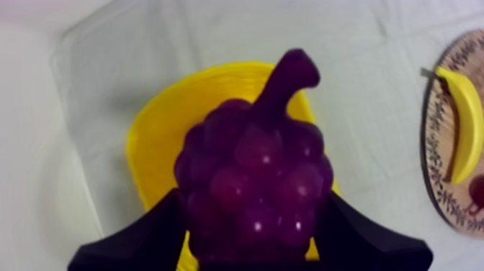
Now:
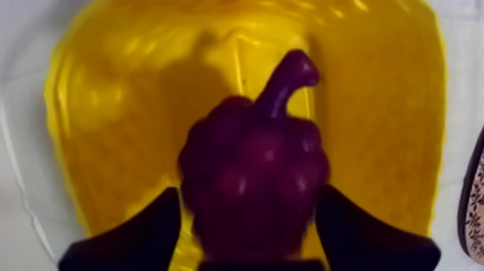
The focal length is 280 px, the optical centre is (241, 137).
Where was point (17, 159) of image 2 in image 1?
[97, 210]
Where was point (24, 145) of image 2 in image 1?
[102, 200]
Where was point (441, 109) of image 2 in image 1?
[309, 118]
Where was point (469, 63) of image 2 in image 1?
[389, 79]
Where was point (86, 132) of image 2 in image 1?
[148, 170]
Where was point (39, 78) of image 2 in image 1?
[110, 154]
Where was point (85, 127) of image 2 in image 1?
[147, 167]
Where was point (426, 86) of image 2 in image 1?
[302, 109]
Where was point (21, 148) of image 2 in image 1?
[100, 202]
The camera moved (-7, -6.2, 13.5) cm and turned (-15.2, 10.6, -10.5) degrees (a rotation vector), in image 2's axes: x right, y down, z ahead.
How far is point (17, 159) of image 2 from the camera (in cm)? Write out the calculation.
Match in image 1: (97, 210)
Lens distortion: too large to triangulate
Estimated depth ≈ 25.0 cm
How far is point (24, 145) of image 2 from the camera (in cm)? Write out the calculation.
Match in image 1: (102, 200)
Lens distortion: too large to triangulate
Estimated depth ≈ 24.4 cm
